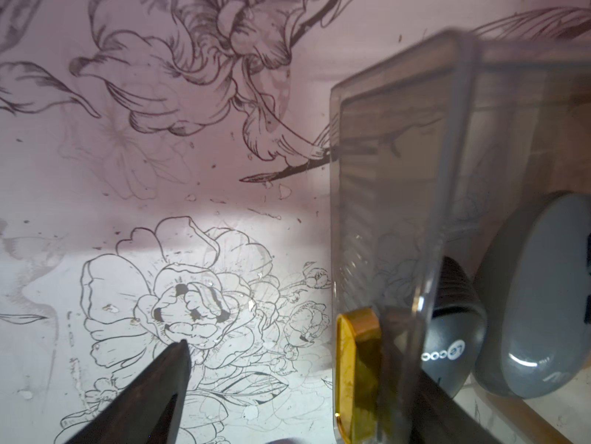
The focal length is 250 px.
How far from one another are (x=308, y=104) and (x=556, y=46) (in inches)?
6.05

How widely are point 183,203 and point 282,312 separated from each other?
0.086 metres

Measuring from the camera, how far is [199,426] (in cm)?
16.7

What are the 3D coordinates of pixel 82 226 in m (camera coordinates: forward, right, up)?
(0.116, -0.104, -0.002)

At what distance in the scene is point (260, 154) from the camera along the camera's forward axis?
0.418 feet

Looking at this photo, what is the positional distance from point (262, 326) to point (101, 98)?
0.457 ft

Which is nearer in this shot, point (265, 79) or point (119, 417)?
point (119, 417)

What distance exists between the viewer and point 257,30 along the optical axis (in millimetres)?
112

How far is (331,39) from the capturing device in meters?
0.120

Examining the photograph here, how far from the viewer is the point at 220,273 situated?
14.0 centimetres

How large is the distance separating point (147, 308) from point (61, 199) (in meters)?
0.066

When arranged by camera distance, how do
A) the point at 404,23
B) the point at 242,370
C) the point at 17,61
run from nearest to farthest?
the point at 17,61, the point at 404,23, the point at 242,370

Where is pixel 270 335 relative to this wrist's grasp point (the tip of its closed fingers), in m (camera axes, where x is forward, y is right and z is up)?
(0.064, -0.012, -0.019)

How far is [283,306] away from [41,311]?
0.127 metres

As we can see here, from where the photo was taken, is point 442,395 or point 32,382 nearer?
point 442,395

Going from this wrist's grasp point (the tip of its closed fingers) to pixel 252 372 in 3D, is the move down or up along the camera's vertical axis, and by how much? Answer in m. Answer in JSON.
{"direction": "down", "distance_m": 0.044}

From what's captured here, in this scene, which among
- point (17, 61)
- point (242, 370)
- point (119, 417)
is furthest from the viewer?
point (242, 370)

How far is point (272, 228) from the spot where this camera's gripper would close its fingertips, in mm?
64

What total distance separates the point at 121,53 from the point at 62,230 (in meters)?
0.082

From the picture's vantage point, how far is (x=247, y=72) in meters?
0.115

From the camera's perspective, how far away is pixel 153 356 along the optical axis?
0.144 metres

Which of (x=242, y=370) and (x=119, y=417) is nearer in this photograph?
(x=119, y=417)

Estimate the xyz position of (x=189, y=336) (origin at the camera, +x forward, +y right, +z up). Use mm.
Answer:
(147, -64, -64)

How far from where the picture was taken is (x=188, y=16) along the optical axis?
10.4cm

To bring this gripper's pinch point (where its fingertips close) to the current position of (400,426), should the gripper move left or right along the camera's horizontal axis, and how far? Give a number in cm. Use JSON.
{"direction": "right", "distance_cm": 3.8}

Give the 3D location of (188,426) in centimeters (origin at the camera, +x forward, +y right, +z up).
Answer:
(16.5, -7.1, -12.8)

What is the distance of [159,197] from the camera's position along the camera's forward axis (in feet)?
0.397
